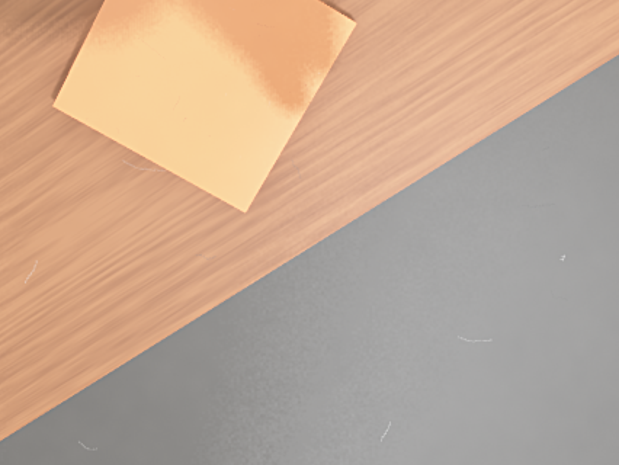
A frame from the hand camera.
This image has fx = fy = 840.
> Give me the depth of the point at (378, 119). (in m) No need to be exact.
0.33 m
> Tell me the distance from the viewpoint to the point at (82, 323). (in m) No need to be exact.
0.35 m
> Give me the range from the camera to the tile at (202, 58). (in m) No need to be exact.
0.31 m
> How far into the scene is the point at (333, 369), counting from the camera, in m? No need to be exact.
0.36 m
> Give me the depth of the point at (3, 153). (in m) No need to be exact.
0.33 m
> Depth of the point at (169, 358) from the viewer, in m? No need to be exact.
0.36 m
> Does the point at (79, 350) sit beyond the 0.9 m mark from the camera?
no
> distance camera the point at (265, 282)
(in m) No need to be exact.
0.35 m
